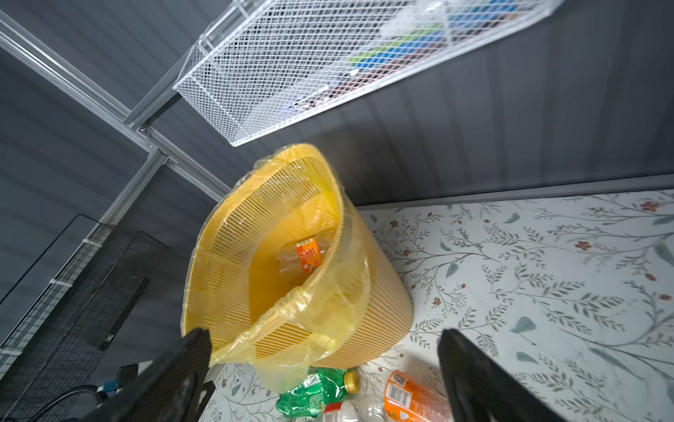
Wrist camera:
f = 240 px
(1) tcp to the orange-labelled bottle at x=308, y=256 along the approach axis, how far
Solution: 0.296 meters
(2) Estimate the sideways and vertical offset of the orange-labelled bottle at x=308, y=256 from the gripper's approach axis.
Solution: left: 0.027 meters, then down: 0.191 meters
